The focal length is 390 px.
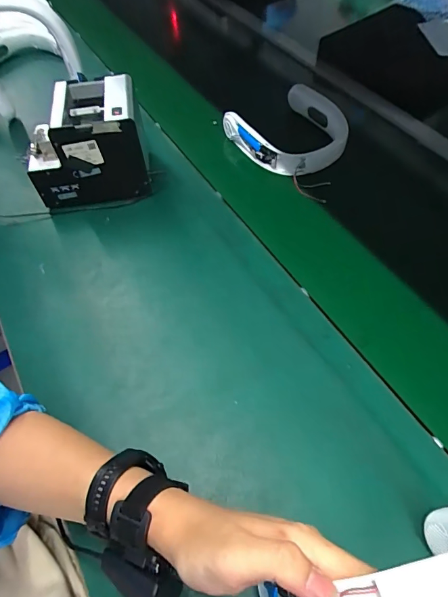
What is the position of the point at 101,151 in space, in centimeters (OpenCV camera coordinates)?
(-18.9, -22.5, 59.6)

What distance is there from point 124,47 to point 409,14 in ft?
2.580

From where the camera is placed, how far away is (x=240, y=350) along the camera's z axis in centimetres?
51.7

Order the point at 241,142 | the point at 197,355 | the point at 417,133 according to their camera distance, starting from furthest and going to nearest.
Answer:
the point at 417,133
the point at 241,142
the point at 197,355

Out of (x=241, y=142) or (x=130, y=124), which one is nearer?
(x=130, y=124)

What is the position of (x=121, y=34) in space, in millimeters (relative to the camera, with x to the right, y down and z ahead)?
(-301, -776, 1139)

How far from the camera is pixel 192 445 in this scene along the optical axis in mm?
455

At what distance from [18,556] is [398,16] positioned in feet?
4.315

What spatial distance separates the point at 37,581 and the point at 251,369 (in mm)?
319

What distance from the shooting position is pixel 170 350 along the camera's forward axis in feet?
1.726

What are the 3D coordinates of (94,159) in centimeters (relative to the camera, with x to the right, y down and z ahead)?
(-20.1, -21.6, 60.2)

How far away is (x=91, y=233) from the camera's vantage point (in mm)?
649

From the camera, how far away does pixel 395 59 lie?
98.8 cm

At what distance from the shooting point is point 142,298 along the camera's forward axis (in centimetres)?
57.6

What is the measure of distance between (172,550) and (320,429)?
0.772ft

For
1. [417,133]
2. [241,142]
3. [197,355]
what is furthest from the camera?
[417,133]

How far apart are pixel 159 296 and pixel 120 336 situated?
0.269 ft

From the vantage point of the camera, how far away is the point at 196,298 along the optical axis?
578 millimetres

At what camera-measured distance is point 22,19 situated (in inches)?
35.69

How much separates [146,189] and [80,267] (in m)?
0.181

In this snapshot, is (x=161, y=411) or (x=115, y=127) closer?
(x=161, y=411)

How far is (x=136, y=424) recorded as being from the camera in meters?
0.473

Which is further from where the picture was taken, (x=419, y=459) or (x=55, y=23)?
(x=55, y=23)
